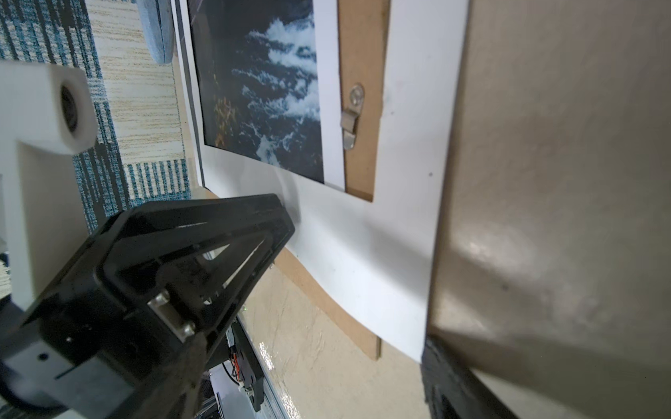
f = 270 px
1. Which sits closer to the camera, the point at (185,77) or the point at (138,183), in this frame?
the point at (185,77)
2. If I'm looking through this camera, how far away is the point at (255,242)?
16.1 cm
3. Judging by depth only, is the point at (136,291) nearer to the viewer than the point at (441,0)? True or false?
false
4. Let me know the depth of the point at (111,410).
10.0 cm
5. Along the viewing direction, how far away is the point at (154,120)?
48.4 cm
